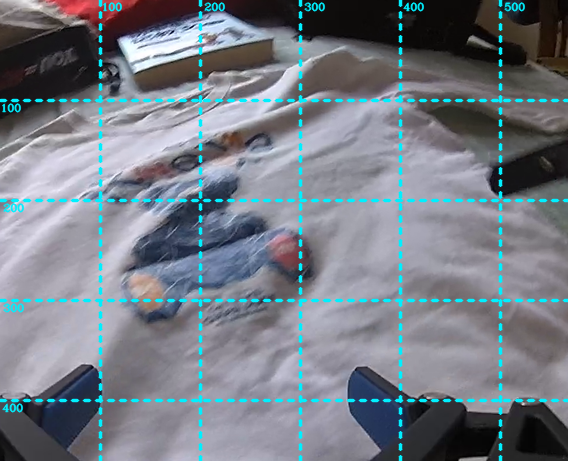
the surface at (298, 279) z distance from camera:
0.227 m
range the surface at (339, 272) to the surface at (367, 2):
0.566 m
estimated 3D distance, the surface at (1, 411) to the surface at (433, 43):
0.719 m
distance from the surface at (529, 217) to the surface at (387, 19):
0.490 m
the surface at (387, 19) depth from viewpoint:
0.629 m
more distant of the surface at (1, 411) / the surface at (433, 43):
the surface at (433, 43)
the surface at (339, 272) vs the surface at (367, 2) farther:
the surface at (367, 2)
